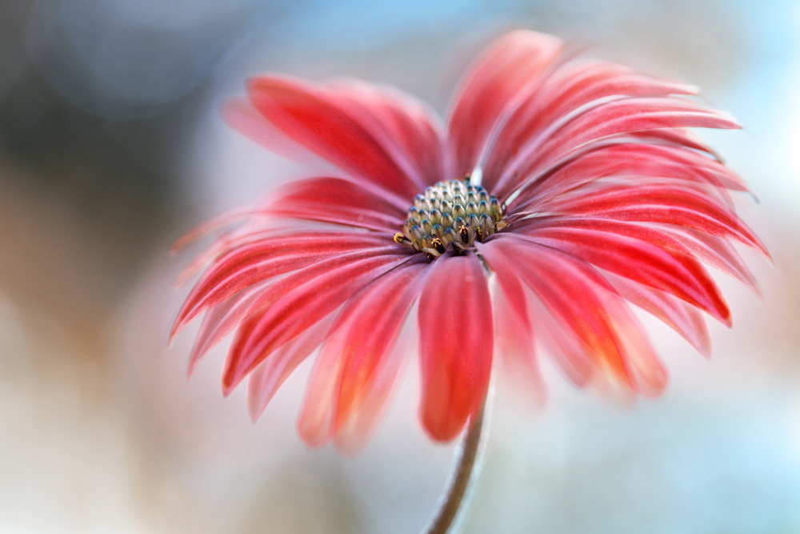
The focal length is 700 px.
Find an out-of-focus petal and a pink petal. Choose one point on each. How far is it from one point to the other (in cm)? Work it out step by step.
Out-of-focus petal: pixel (270, 266), depth ≈ 8.0 cm
Pink petal: pixel (662, 240), depth ≈ 6.9 cm
Offset across the image ≈ 4.1 cm
Depth offset = 8.0 - 6.9 = 1.1 cm
Distance = √(offset across the image² + depth offset²) = √(4.1² + 1.1²) = 4.2 cm
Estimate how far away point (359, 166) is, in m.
0.107
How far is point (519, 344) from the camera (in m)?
0.064
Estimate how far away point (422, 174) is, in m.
0.113
